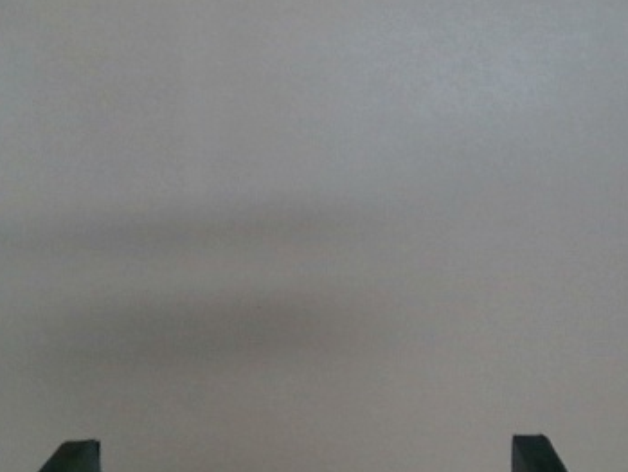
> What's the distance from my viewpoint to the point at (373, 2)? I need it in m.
0.558 m
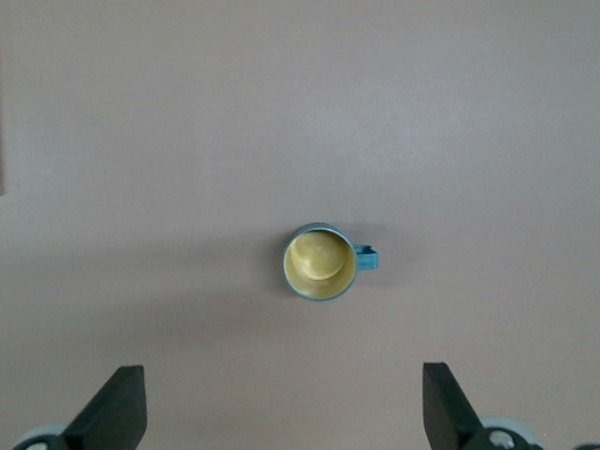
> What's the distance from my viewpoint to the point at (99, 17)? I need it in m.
0.591 m
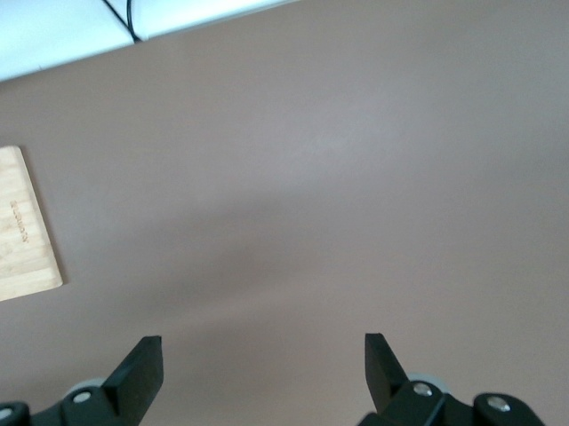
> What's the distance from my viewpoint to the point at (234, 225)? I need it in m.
0.577 m
